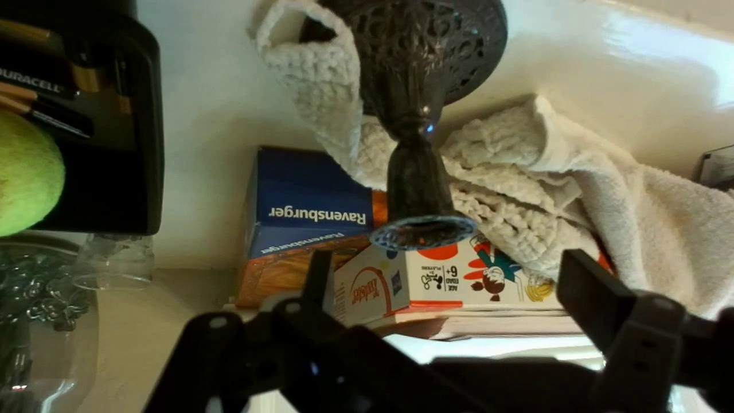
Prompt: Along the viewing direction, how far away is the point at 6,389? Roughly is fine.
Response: 33 cm

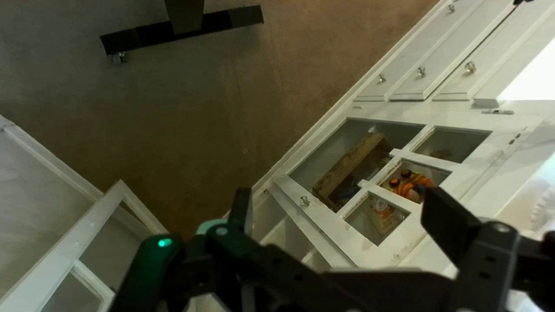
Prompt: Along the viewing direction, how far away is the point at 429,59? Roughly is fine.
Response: 116 cm

